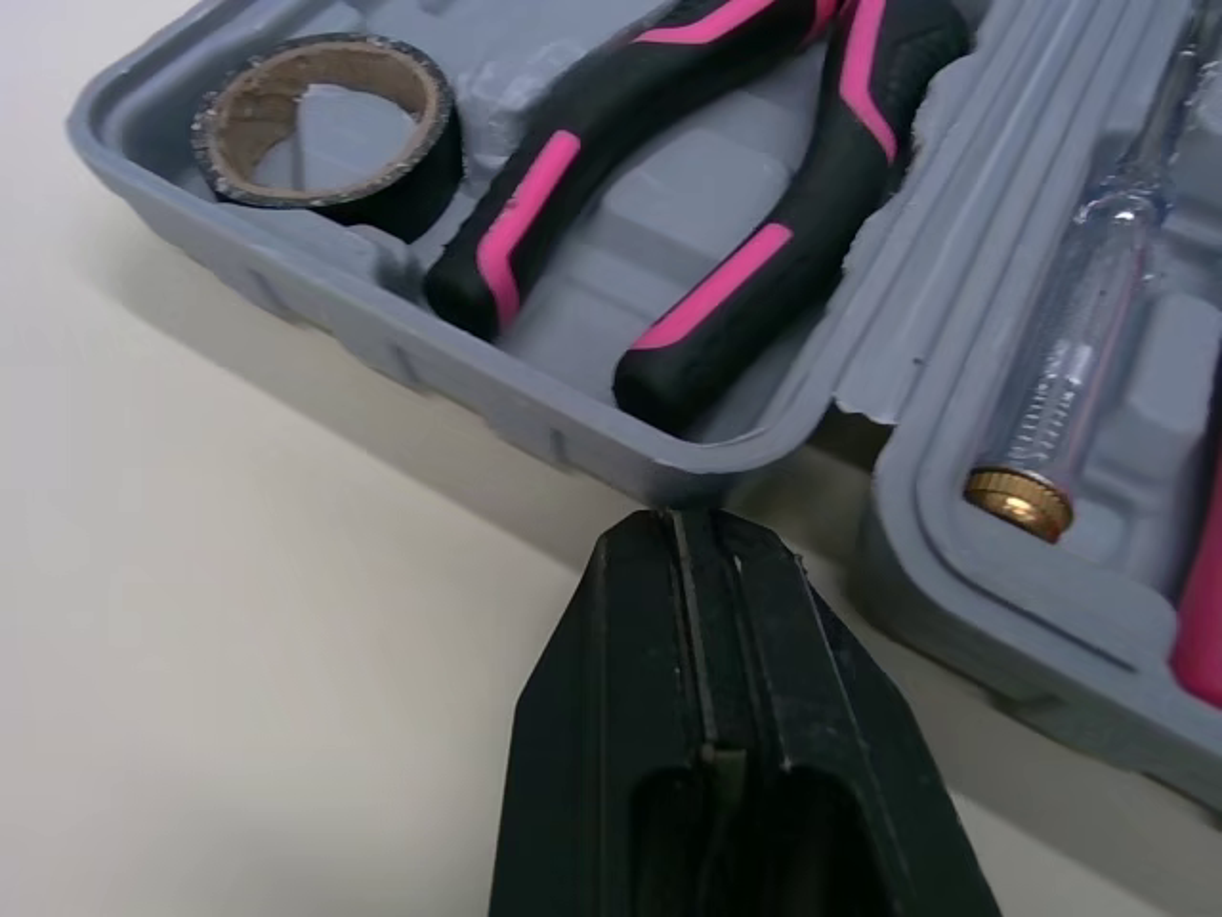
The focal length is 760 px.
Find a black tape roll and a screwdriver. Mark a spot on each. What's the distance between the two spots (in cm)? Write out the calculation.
Black tape roll: at (249, 115), depth: about 11.8 cm
Screwdriver: at (631, 90), depth: about 11.7 cm
Offset across the image: about 6.1 cm
Depth offset = 11.8 - 11.7 = 0.1 cm
Total distance = sqrt(offset across the image^2 + depth offset^2) = sqrt(6.1^2 + 0.1^2) = 6.1 cm
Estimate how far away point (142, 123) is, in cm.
11.1
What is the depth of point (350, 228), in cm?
10.9
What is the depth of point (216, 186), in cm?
10.9
